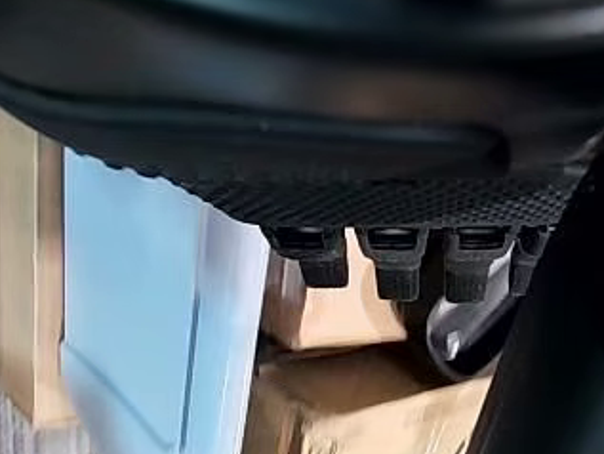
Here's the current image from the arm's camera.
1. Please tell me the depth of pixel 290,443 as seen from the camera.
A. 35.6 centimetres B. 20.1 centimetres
A. 35.6 centimetres
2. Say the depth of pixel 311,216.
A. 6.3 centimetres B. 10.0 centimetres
B. 10.0 centimetres
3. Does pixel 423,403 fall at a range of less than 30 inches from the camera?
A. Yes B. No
A. Yes
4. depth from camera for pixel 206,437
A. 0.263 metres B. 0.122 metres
A. 0.263 metres
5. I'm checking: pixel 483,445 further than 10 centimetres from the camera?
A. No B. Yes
A. No
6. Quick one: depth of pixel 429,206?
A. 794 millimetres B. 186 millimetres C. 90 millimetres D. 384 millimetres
C. 90 millimetres
